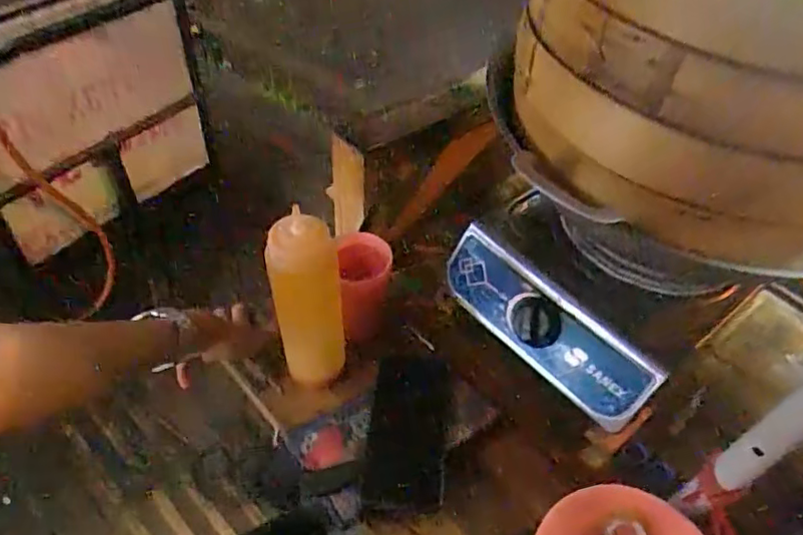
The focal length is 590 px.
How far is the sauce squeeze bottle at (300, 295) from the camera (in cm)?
59.0
